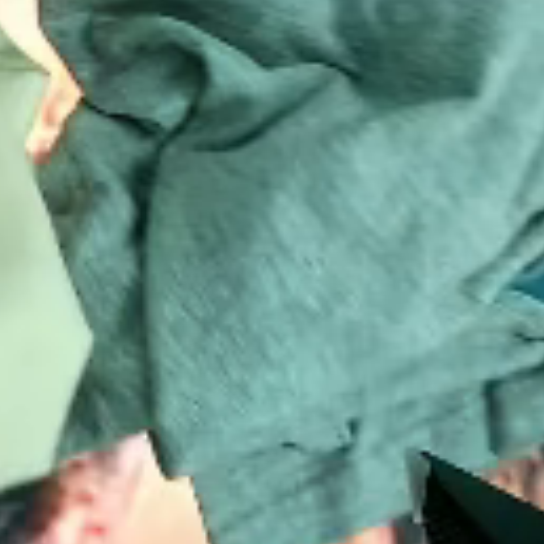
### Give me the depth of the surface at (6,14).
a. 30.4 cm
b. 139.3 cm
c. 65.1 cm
a

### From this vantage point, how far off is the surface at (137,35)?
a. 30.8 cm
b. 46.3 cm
a

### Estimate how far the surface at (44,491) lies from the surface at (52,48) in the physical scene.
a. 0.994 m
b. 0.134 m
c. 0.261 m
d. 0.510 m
b

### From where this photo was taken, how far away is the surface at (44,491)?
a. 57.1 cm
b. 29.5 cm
b

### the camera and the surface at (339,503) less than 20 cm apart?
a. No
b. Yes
a

